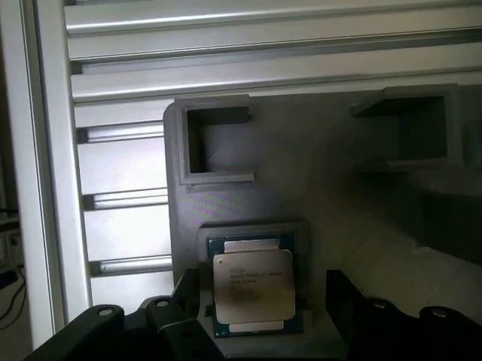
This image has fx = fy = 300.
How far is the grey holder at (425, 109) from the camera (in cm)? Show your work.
Real span: about 3.8 cm
Edges: (403, 86), (409, 170)
Span in pixels = sqrt((409 - 403)^2 + (170 - 86)^2) = 84 px
Depth = focal length * real span / span in pixels = 300 * 3.8 / 84 = 13.6 cm
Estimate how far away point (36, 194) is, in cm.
17.0
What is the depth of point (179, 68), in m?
0.171
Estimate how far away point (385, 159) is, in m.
0.168
